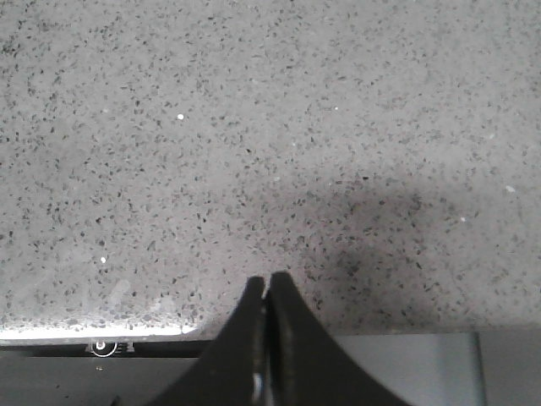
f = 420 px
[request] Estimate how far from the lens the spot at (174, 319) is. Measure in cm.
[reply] Its depth is about 19.3 centimeters.
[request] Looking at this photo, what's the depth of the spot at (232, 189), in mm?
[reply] Depth: 207 millimeters.
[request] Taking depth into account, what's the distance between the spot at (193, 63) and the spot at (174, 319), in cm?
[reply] Around 13.0 centimeters.
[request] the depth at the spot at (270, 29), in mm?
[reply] 227 millimeters.
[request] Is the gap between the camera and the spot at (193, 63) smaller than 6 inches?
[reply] No.
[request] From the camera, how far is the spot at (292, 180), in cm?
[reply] That's 21.0 centimeters.
